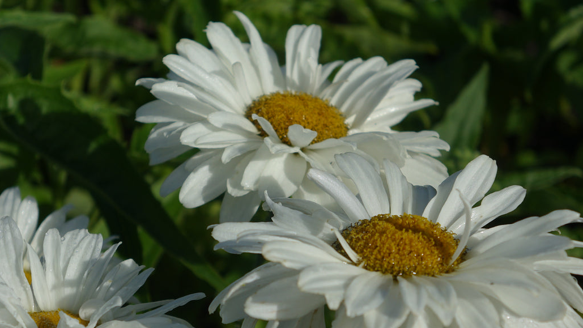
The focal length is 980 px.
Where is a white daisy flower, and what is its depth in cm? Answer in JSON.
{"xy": [411, 288], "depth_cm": 20.7}
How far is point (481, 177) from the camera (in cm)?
24.0
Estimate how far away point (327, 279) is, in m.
0.205
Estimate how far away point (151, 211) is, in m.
0.289
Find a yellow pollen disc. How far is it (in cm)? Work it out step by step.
Pixel: (401, 245)
Opposite edges: (333, 244), (462, 254)
Size in pixels = sqrt((462 - 333)**2 + (254 - 244)**2) = 129 px
Real size ~ 3.0 cm
Distance from the camera = focal length * real size / size in pixels = 980 * 3.0 / 129 = 22.8 cm
